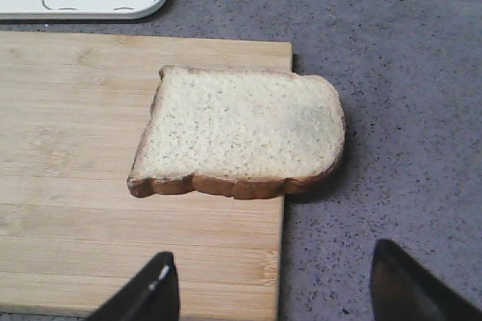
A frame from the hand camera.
Operator: how wide the bread is? No need to be exact.
Robot: ~14 cm
Operator: Give me the direct distance from the bread near column 240, row 134 to the cutting board near column 64, row 235. No need to be exact.
Robot: ~13 cm
Operator: Estimate how far from the lens the cutting board near column 64, row 235 is. No need to be exact.
Robot: ~28 cm
